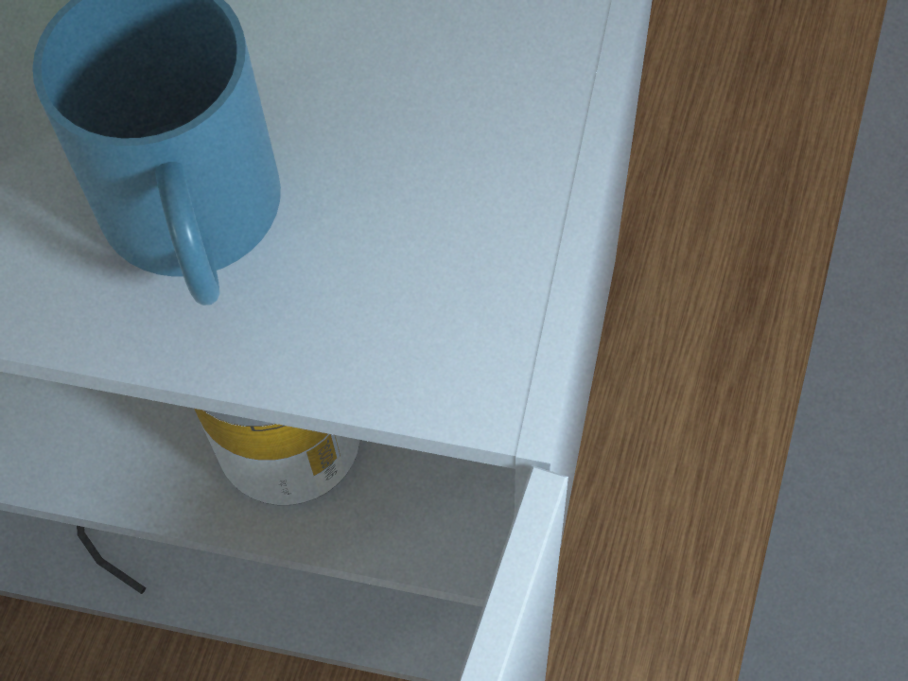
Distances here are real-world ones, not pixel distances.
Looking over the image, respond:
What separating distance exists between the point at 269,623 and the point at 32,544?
6.45 inches

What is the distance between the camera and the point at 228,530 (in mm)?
738

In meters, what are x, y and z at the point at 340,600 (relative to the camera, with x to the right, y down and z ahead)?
(-0.071, 0.162, 0.920)

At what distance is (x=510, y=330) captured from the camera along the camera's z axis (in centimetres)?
56.5

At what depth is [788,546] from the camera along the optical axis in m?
1.59

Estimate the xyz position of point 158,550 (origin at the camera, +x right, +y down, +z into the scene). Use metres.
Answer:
(-0.189, 0.134, 0.938)

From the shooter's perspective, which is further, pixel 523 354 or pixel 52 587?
pixel 52 587

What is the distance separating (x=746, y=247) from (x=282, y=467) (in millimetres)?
467

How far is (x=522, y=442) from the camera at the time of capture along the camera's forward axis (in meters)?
0.54

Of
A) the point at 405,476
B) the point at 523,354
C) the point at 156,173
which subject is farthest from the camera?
the point at 405,476

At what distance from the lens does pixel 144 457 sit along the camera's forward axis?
757 millimetres

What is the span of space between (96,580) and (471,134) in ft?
1.52

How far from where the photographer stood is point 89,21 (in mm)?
536

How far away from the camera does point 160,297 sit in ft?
1.89

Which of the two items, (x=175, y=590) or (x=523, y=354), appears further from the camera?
(x=175, y=590)

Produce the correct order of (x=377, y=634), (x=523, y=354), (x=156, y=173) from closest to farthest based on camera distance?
(x=156, y=173), (x=523, y=354), (x=377, y=634)

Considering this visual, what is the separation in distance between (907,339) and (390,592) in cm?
97.5

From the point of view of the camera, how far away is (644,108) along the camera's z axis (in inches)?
43.09

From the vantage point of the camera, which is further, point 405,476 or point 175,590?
point 175,590

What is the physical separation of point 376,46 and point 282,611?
42.0 cm

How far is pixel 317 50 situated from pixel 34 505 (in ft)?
0.94

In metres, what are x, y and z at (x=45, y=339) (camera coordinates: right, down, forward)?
(-0.158, -0.001, 0.569)

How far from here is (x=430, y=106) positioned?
61.3 centimetres
